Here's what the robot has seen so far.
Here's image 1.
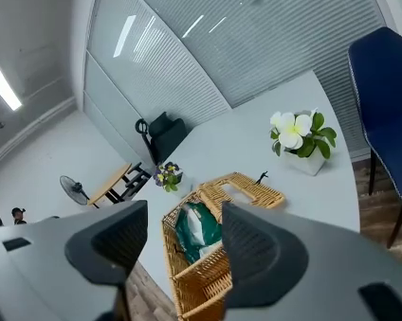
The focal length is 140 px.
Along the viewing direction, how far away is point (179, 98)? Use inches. Roughly 44.7 in.
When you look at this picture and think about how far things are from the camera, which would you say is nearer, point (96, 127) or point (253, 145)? point (253, 145)
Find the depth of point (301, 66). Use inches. Point (301, 66) sits about 23.8 in away.
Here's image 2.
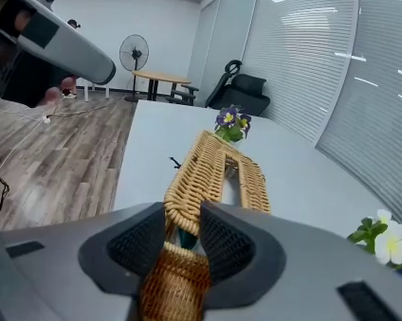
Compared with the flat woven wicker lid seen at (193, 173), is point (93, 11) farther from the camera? yes
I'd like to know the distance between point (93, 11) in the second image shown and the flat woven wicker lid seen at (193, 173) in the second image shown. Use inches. Straight line: 164.1 in.
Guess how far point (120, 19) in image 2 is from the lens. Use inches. Maybe 73.2 in.
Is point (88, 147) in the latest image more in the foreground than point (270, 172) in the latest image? no
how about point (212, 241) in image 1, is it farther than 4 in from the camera yes
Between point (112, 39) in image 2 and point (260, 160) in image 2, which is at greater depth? Point (112, 39) in image 2 is further away.
